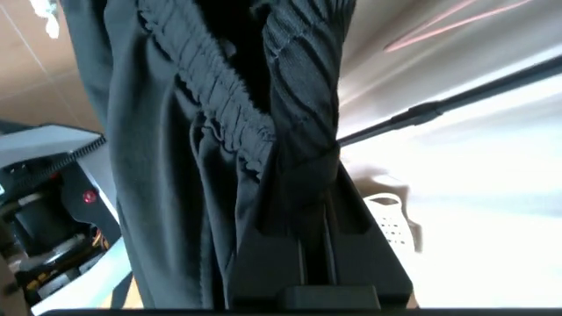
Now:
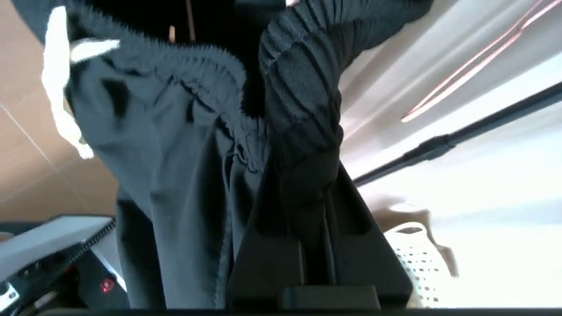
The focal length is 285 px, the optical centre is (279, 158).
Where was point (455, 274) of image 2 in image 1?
[419, 250]
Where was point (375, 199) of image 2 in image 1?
[358, 169]
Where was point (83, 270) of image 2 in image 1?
[68, 179]
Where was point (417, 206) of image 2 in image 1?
[398, 180]
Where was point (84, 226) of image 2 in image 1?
[72, 137]
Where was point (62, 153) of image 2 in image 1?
[59, 64]
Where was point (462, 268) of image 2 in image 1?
[426, 245]
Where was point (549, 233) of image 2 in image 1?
[512, 222]
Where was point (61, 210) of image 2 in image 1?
[52, 121]
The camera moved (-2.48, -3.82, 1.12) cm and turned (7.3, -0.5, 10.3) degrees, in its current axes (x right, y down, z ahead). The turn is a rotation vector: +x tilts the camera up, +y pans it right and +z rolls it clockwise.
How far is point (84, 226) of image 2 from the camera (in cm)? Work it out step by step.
Same point in image 1: (72, 137)
Lens distortion: small
With the camera's turn undone = (72, 137) rotated by (-7.3, 0.5, -10.3) degrees = (77, 210)
Parallax in y = 210 - 226 = -16 px
Pixels from centre = 210 - 158 = 52 px
Depth = (focal length · move down - pixels from centre · move ahead) / parallax = (285 · (-3.82) - 52 · 1.12) / (-16) = (-1088.7 - 58.24) / (-16) = -1146.94 / (-16) = 71.7 cm
